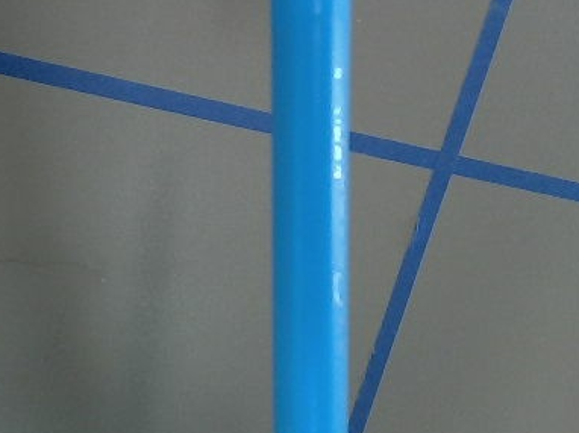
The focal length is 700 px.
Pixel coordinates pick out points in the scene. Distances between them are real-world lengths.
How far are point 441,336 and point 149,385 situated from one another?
16.0 centimetres

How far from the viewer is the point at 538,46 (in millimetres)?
343

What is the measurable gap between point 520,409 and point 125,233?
0.820 ft

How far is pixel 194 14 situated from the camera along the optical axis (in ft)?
1.009

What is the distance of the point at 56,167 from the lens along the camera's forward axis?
321 mm

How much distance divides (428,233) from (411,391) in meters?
0.094

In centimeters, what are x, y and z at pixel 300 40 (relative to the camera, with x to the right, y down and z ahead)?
(0.2, -3.2, 12.4)

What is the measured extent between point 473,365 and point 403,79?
0.558 feet

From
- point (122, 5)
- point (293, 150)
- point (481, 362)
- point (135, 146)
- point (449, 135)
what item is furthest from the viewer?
point (481, 362)

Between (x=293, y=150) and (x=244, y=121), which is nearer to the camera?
(x=293, y=150)

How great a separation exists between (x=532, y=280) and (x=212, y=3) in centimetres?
22.7

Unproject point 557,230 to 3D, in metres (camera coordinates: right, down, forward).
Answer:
(0.142, 0.007, 0.383)

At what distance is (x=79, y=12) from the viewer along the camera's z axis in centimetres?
29.8

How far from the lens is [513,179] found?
0.367m

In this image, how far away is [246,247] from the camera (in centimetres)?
35.4

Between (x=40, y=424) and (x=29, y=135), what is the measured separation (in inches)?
6.17

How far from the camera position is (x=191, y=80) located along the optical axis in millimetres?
318

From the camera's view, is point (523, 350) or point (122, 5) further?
point (523, 350)

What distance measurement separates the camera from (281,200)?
0.131 metres

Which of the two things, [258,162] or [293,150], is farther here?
[258,162]

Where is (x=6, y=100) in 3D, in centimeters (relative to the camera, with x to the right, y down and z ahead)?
(-12.8, -5.2, 30.6)

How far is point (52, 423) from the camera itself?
14.55 inches

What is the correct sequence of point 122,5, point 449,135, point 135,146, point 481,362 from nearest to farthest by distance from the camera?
point 122,5 < point 135,146 < point 449,135 < point 481,362
